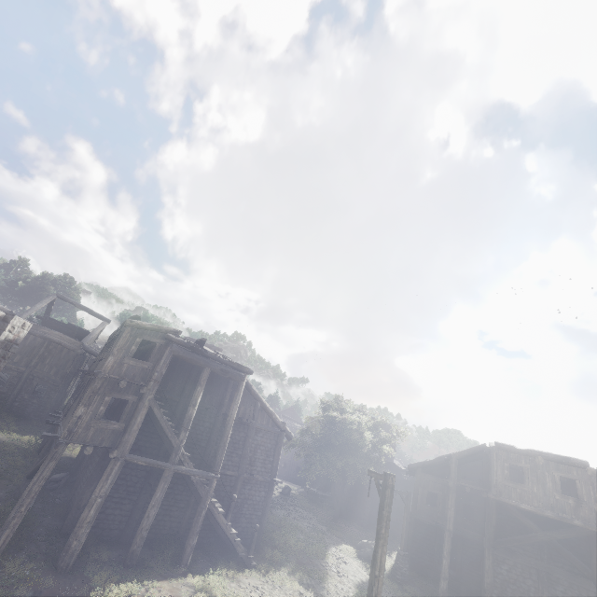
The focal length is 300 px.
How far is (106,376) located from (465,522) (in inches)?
986

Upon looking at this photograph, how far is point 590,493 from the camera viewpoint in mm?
16156

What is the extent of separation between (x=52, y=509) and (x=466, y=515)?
28.8 meters

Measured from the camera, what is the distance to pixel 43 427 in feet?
70.4

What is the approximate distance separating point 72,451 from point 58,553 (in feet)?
32.9

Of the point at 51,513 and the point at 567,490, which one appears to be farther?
the point at 567,490

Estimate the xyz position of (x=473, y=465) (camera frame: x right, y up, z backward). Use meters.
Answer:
(15.27, -14.62, -26.06)

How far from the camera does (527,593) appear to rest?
1667 cm

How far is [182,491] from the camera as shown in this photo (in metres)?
16.1

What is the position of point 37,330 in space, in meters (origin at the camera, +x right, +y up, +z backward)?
(-19.91, -2.46, -22.80)

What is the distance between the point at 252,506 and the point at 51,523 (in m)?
9.87

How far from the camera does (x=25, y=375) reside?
21875mm

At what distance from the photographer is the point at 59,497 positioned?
15.2m

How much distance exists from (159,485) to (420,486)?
19489mm

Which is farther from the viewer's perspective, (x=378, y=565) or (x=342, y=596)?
(x=342, y=596)

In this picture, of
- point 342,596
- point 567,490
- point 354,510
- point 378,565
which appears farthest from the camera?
point 354,510

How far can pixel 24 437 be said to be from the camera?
18781mm

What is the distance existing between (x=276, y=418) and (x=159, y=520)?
26.9ft

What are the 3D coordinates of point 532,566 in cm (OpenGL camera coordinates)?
(1336, -1533, -1706)

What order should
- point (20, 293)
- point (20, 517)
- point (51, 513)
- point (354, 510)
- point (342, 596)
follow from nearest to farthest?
point (20, 517) → point (51, 513) → point (342, 596) → point (354, 510) → point (20, 293)

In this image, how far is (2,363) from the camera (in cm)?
1241

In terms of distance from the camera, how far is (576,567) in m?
16.2

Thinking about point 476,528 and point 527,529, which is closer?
point 527,529
